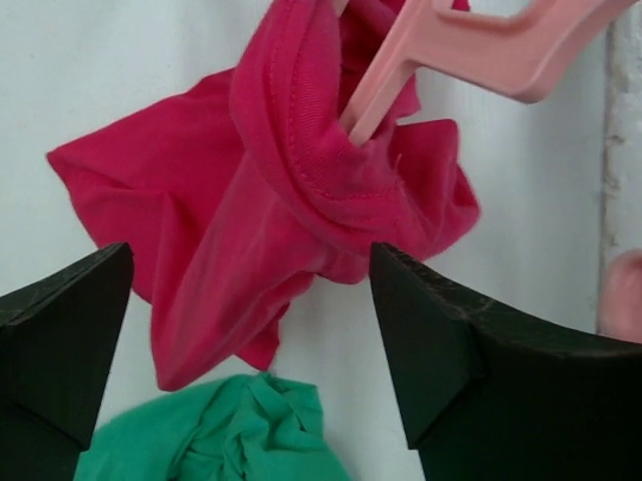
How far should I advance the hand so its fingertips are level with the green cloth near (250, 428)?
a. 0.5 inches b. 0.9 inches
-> b.
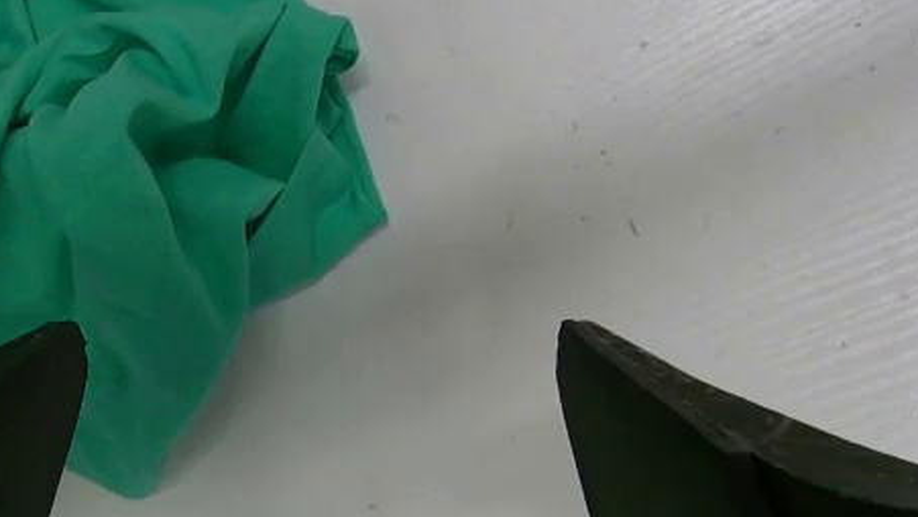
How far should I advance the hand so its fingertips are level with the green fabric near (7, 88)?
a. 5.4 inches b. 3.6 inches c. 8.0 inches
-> b.
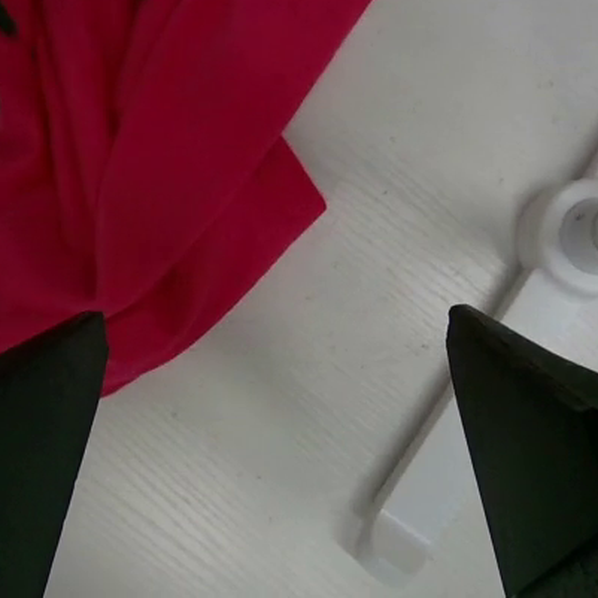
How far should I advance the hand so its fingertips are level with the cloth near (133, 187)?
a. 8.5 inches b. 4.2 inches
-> b.
